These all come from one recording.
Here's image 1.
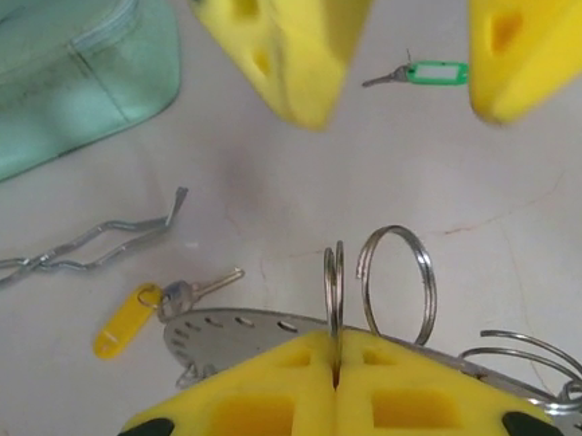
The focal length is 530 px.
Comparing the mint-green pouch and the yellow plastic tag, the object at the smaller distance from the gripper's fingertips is the yellow plastic tag.
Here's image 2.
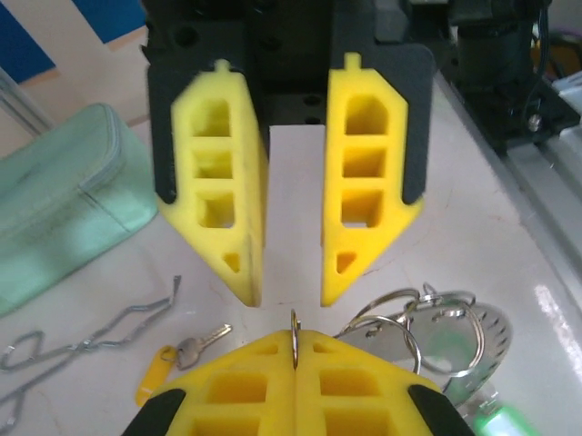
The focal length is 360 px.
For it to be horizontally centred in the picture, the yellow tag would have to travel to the right.
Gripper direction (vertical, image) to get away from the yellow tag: up.
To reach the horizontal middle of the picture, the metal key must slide right.
